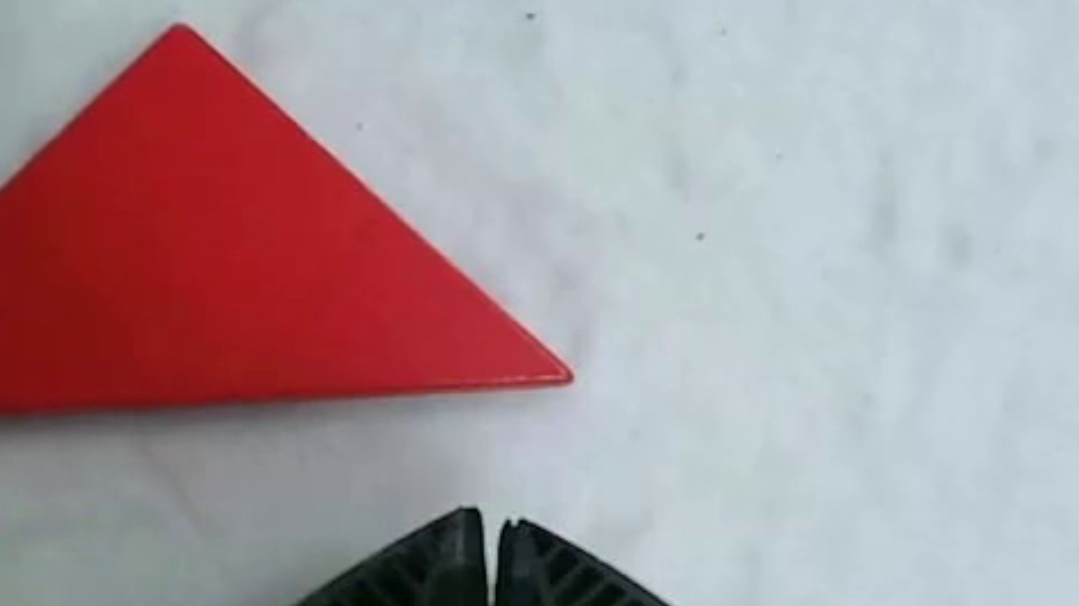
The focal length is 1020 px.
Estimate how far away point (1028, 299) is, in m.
0.154
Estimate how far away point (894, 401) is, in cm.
14.9
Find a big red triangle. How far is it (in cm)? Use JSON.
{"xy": [173, 258], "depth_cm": 12.9}
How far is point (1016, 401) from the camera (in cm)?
15.2
